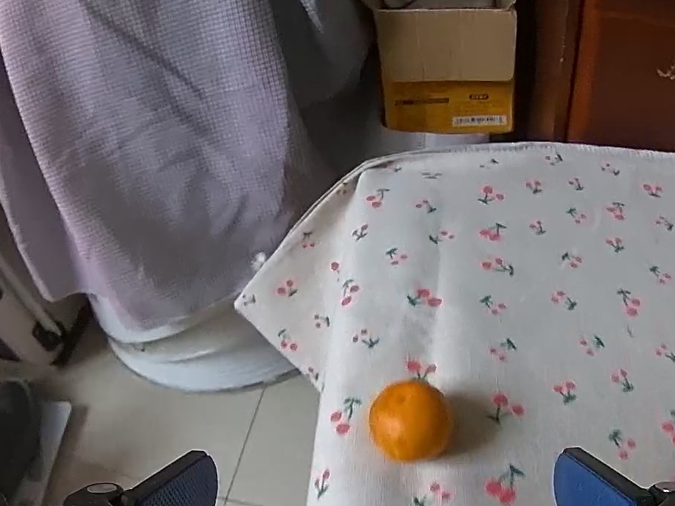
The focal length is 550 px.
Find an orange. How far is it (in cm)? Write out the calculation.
Location: (408, 414)
Edge pixels: (368, 426), (452, 414)
Apparent size = sqrt((452 - 368)**2 + (426 - 414)**2) = 85 px
Actual size ~ 3.1 cm
Distance from the camera = focal length * actual size / apparent size = 550 * 3.1 / 85 = 20.1 cm
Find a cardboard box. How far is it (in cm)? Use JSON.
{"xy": [445, 62], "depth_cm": 43.1}
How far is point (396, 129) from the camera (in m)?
0.497
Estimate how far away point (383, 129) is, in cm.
49.9
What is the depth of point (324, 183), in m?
0.474
